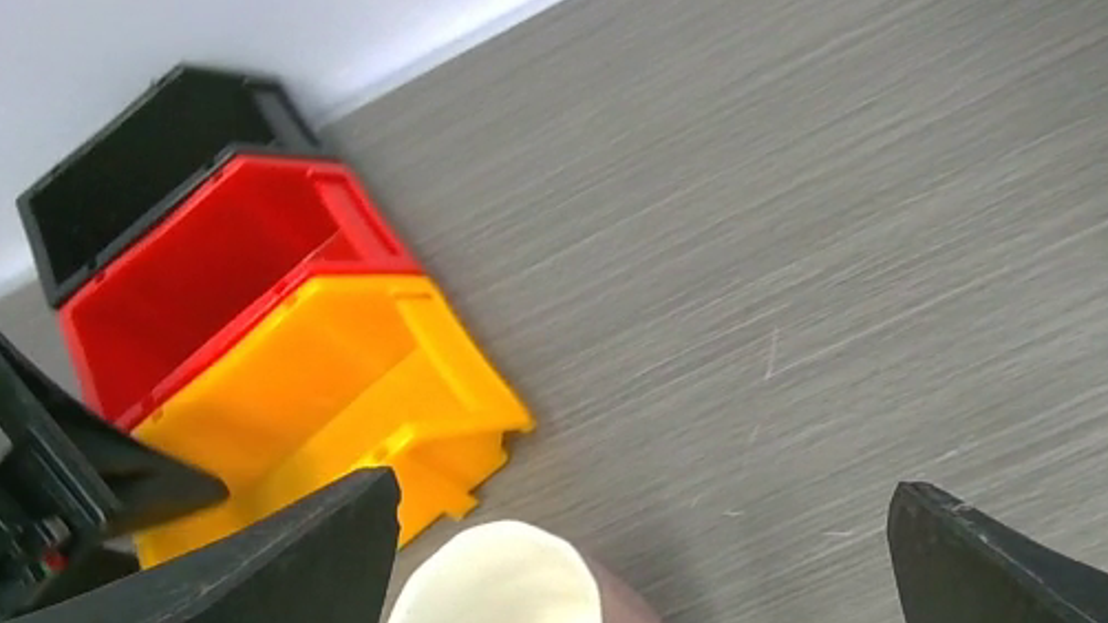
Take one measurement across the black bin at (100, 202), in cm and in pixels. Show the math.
Actual span ≈ 18.2 cm
Edges: (29, 238), (283, 90)
Span in the image = √((283 - 29)² + (238 - 90)²) = 294 px
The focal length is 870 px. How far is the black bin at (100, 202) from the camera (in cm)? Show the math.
Depth = focal length · actual span / span in the image = 870 · 18.2 / 294 = 53.9 cm
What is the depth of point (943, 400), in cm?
38.4
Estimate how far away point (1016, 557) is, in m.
0.104
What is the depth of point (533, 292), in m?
0.485
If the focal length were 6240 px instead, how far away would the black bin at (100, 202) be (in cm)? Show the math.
Depth = focal length · actual span / span in the image = 6240 · 18.2 / 294 = 386.3 cm
